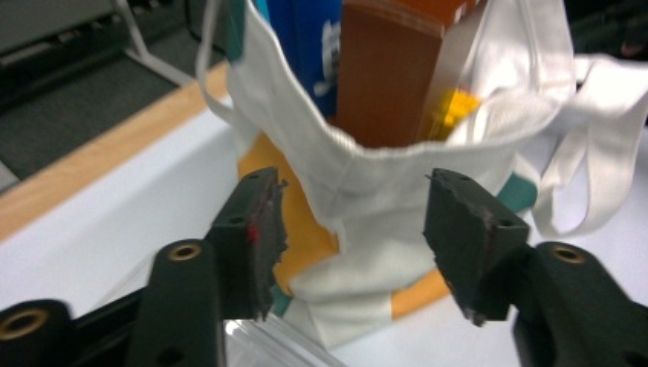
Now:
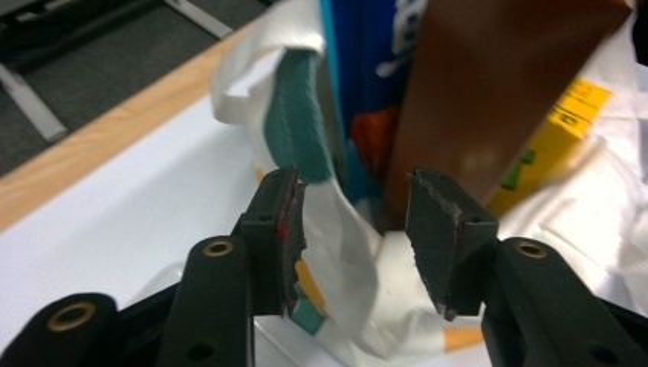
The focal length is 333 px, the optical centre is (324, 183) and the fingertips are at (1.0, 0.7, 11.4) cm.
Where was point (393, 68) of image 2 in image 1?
[325, 89]
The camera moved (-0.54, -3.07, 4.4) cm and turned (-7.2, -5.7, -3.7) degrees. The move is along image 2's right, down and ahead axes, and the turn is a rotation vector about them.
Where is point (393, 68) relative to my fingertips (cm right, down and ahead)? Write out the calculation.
Same point in image 1: (325, 89)
Lens distortion: small
Corrected for the turn = (325, 89) rotated by (7.2, 5.7, 3.7) degrees = (367, 43)
Shift in x = 367 − 393 = -26 px
Pixels from centre = 367 − 324 = 43 px
Depth = (focal length × move right − pixels from centre × move ahead) / shift = (333 × (-0.54) − 43 × 4.4) / (-26) = (-179.82 − 189.2) / (-26) = -369.02 / (-26) = 14.2 cm
Right of the camera = (x − centre x) × depth / focal length = (393 − 324) × 14.2 / 333 = 2.9 cm
Down from the camera = (y − centre y) × depth / focal length = (68 − 183) × 14.2 / 333 = -4.9 cm
From the fingertips = (right, down, depth) − fingertips = (2.9, -4.9, 14.2) − (1.0, 0.7, 11.4) = (1.9, -5.6, 2.8) cm
Between the fingers? no
